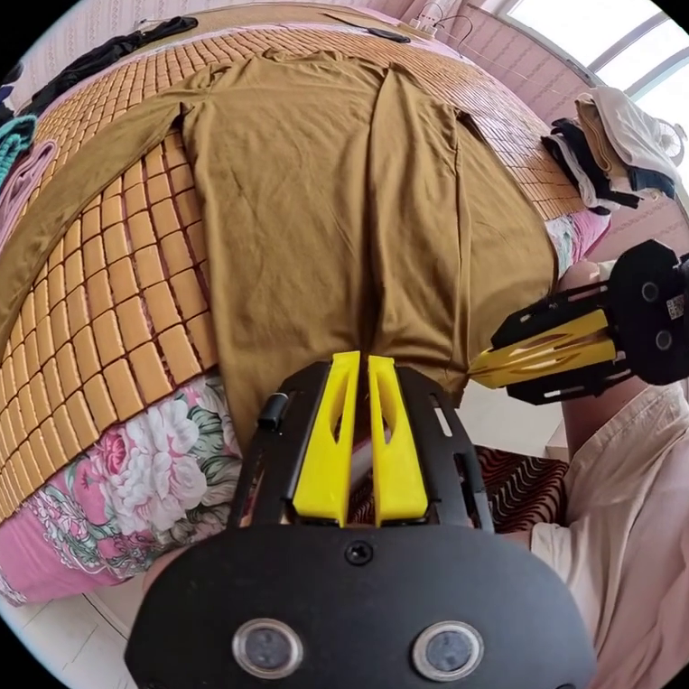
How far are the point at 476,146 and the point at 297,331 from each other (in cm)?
39.8

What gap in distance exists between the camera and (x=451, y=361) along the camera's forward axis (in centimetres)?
19.6

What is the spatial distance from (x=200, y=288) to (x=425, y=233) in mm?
194

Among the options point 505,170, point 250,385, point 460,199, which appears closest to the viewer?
point 250,385

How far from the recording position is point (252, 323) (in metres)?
0.165

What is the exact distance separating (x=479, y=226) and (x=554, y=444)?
3.491 ft

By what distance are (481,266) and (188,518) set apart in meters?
0.337

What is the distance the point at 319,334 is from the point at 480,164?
345 millimetres

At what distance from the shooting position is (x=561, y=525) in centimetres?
18.8

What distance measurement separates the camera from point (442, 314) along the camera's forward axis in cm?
20.1

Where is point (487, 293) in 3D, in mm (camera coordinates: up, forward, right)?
(54, 229, 143)

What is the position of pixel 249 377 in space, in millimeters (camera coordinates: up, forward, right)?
(-21, 156, -61)

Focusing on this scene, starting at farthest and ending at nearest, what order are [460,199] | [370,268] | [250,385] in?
[460,199] > [370,268] > [250,385]

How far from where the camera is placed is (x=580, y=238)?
35.2cm

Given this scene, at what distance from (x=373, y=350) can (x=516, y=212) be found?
29.9cm

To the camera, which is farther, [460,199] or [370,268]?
[460,199]

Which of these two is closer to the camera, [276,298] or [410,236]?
[276,298]

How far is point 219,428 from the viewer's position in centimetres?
14.9

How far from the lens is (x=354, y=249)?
0.641ft

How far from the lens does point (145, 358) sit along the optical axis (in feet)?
0.462

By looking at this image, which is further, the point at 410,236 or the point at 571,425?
the point at 571,425

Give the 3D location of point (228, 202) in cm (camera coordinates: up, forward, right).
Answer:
(11.5, 17.9, -9.6)

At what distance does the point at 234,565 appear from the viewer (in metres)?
0.040
